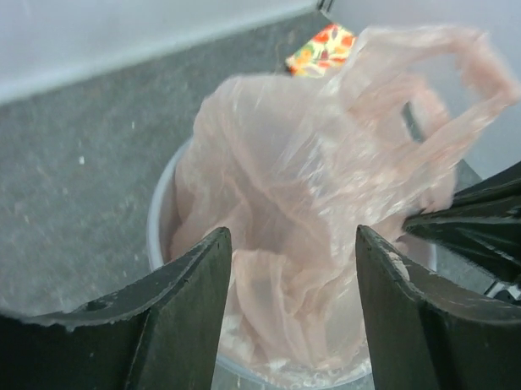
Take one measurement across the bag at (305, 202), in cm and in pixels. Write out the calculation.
Real size: about 21.7 cm
Opposite edges: (222, 353), (400, 30)
Size in the image = sqrt((400 - 222)^2 + (353 - 30)^2) = 369 px
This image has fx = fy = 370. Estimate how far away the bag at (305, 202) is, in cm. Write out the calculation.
Distance = focal length * real size / size in the image = 370 * 21.7 / 369 = 21.8 cm
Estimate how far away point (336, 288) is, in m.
0.233
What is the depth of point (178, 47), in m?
0.710
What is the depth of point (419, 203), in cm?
25.1
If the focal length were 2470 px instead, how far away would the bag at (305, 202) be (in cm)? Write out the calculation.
Distance = focal length * real size / size in the image = 2470 * 21.7 / 369 = 145.3 cm
